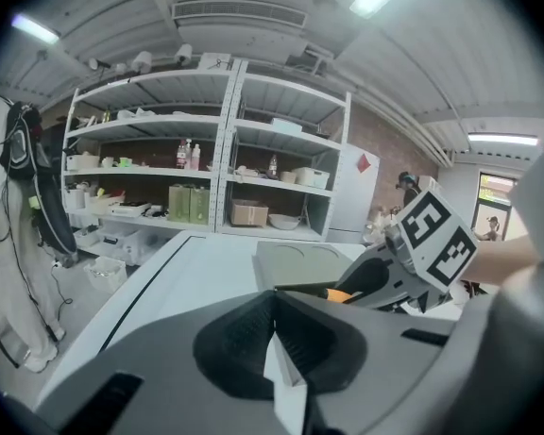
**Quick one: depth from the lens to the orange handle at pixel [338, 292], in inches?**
I'd say 7.2 inches.

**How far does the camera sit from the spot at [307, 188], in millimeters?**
1155 millimeters, roughly.

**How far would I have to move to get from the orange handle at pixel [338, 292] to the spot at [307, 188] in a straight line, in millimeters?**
About 1053 millimeters.

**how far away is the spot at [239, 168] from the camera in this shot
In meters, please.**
The depth is 1.093 meters.

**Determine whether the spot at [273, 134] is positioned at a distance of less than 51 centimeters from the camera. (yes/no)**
No.

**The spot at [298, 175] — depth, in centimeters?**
Close to 123.0 centimeters.

